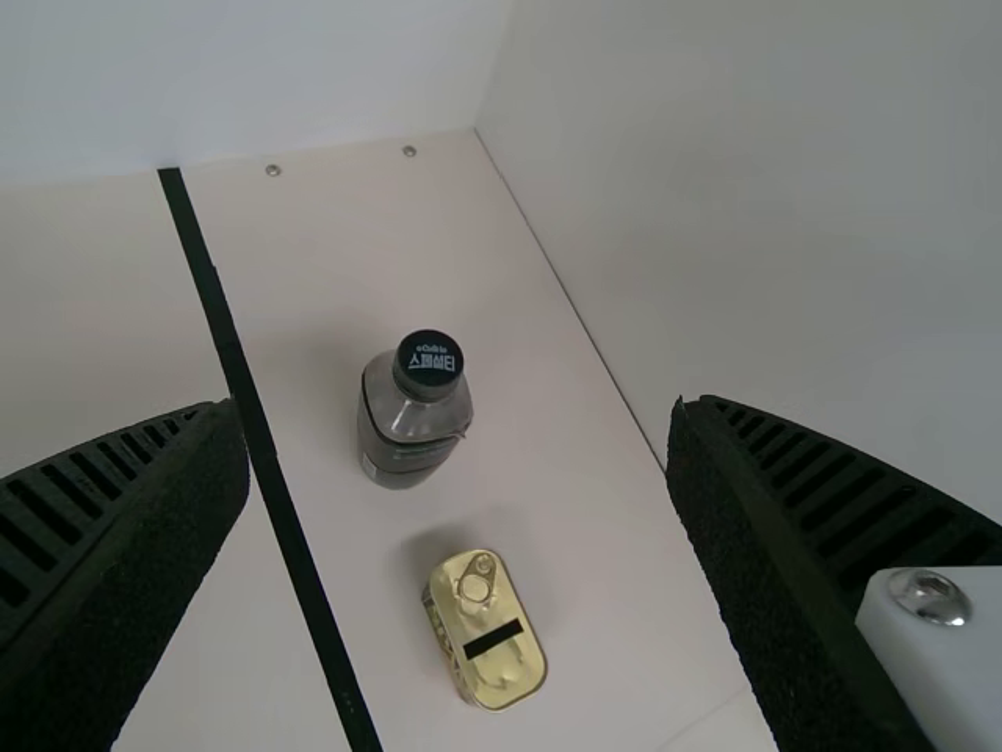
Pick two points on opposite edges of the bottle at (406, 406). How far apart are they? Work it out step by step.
Real size ≈ 7.1 cm
Edges: (359, 406), (472, 406)
Size in the image = 472 - 359 = 113 px
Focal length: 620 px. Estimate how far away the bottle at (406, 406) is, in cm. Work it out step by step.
Depth = focal length × real size / size in the image = 620 × 7.1 / 113 = 39.0 cm
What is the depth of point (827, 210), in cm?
36.6
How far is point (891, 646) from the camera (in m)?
0.06
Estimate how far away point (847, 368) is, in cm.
38.2
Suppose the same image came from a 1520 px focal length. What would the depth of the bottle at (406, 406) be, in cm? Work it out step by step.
Depth = focal length × real size / size in the image = 1520 × 7.1 / 113 = 95.5 cm
